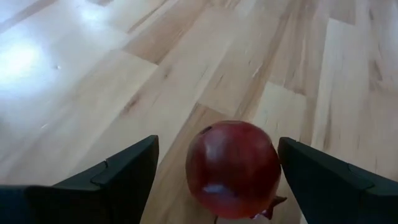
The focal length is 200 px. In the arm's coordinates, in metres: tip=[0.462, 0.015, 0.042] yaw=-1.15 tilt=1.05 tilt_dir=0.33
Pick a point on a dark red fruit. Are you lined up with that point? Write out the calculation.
Dark red fruit: pixel (233, 168)
Spot straight below the gripper: (218, 148)
Offset right in the picture: about 0.003 m
Offset up in the picture: about -0.019 m
Picture right, in the arm's axes = (cos(yaw), sin(yaw)) = (cos(-1.15), sin(-1.15)) = (0.408, -0.913)
Picture up, in the arm's axes = (-sin(yaw), cos(yaw)) = (0.913, 0.408)
Move = offset right * picture right + offset up * picture up = 0.003 * (0.408, -0.913) + (-0.019) * (0.913, 0.408) = (-0.016, -0.010) m
Goal = tip + move = (0.462, 0.015) + (-0.016, -0.010) = (0.446, 0.005) m
Distance to move = sqrt((-0.016)^2 + (-0.010)^2) = 0.019 m
Lined up (within 0.02 m)? 0.019 < 0.02, so yes
